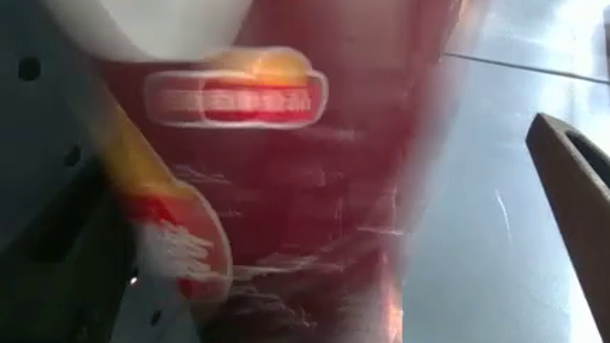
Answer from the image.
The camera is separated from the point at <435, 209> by 0.286 m.
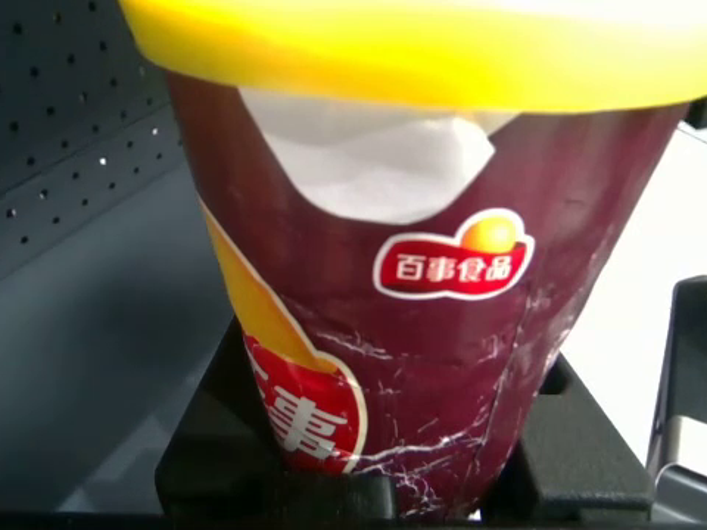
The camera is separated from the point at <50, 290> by 0.304 m.
